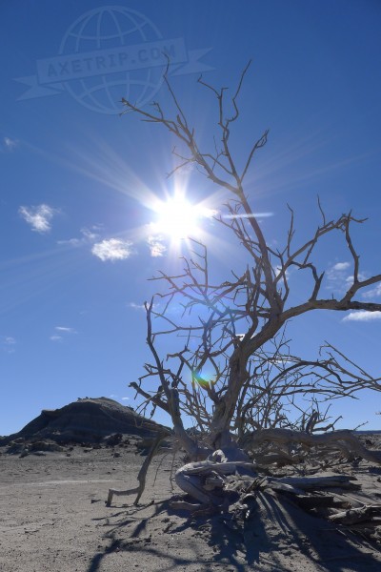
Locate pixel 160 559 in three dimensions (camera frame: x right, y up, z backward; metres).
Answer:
(-0.19, -1.74, -3.44)

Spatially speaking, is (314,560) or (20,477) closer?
(314,560)

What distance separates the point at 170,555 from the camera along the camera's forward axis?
3.48 meters

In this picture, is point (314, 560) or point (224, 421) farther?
point (224, 421)

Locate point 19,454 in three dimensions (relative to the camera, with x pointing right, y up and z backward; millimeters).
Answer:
(-4834, -4753, -15273)

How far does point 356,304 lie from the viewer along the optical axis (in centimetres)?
544

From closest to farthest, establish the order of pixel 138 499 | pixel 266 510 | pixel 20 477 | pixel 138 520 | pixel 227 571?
pixel 227 571, pixel 266 510, pixel 138 520, pixel 138 499, pixel 20 477

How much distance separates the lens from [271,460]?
20.9 feet

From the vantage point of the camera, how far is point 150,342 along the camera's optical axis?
6.39 meters

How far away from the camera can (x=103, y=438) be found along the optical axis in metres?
18.4

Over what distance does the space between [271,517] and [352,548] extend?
23.1 inches

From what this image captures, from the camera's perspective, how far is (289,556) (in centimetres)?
331

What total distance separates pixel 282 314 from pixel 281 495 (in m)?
2.17

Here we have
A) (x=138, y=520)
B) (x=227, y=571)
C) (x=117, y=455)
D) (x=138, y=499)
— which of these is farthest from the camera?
(x=117, y=455)

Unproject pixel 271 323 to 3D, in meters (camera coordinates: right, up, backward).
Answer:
(0.89, -0.41, -5.88)

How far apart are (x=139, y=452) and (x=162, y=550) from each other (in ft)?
41.1

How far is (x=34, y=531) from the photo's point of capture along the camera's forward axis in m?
4.76

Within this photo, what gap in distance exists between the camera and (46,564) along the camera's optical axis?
3.55 m

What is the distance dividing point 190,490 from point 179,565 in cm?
118

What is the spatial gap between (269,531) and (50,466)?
1033cm

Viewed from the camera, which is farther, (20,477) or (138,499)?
(20,477)

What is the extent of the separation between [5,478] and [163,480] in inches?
132

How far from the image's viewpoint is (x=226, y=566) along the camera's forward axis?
317 cm
